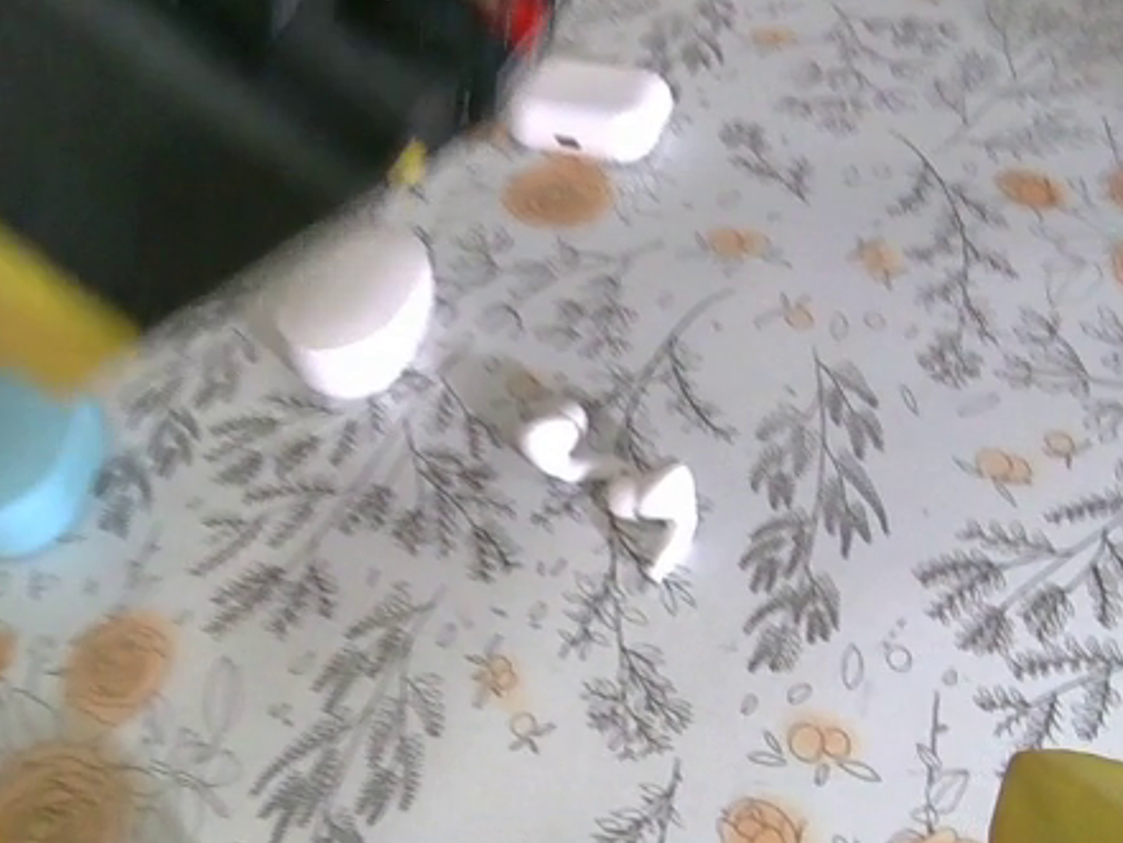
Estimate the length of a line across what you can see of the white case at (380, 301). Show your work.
True size: about 5.2 cm
Edges: (293, 360), (431, 268)
Size in pixels = sqrt((431 - 293)^2 + (360 - 268)^2) = 166 px
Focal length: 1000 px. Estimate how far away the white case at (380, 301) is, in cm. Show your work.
Distance = focal length * true size / size in pixels = 1000 * 5.2 / 166 = 31.3 cm
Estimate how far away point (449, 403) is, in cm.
30.1
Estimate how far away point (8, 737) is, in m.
0.243
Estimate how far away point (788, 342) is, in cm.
30.4
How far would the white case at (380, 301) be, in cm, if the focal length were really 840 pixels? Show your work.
Distance = focal length * true size / size in pixels = 840 * 5.2 / 166 = 26.3 cm
